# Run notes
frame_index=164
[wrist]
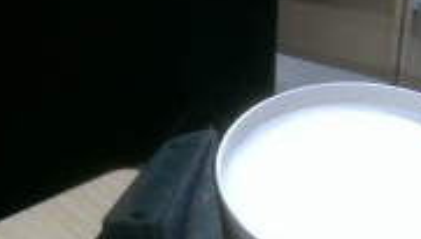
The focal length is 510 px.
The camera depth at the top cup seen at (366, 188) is 78 millimetres.
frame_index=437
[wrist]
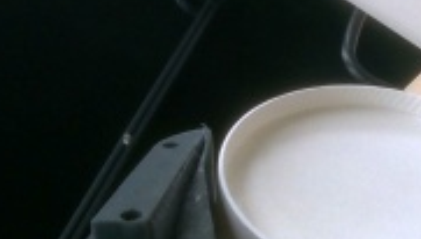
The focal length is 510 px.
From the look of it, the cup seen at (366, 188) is 80 millimetres from the camera.
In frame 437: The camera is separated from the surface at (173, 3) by 1435 millimetres.
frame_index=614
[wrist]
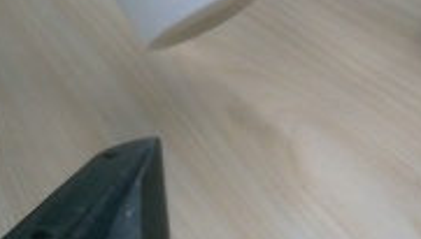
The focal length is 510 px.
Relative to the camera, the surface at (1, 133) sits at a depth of 253 millimetres.
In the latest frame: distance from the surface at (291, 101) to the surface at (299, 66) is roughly 26 millimetres
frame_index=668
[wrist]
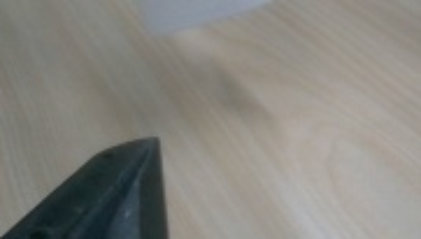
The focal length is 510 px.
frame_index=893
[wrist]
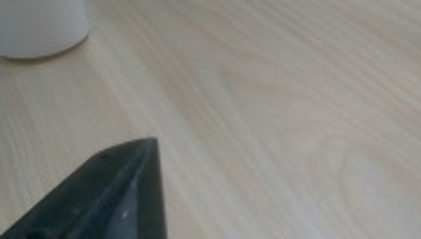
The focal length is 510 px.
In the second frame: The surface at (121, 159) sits 1312 millimetres from the camera.
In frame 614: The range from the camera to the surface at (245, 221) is 185 millimetres.
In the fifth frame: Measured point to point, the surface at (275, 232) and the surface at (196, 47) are 134 millimetres apart.
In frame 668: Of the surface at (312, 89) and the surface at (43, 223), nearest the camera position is the surface at (43, 223).
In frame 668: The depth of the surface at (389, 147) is 202 millimetres.
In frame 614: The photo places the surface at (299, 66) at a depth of 245 millimetres.
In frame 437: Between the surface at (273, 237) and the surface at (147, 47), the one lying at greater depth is the surface at (147, 47).
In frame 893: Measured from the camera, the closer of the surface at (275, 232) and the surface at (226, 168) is the surface at (275, 232).
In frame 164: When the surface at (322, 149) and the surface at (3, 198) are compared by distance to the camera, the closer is the surface at (322, 149).
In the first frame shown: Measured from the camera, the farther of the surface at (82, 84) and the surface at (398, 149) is the surface at (82, 84).
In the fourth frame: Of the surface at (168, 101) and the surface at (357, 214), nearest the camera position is the surface at (357, 214).
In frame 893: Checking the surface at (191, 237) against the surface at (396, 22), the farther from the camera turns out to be the surface at (396, 22).
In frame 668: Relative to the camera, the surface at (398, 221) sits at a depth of 174 millimetres.
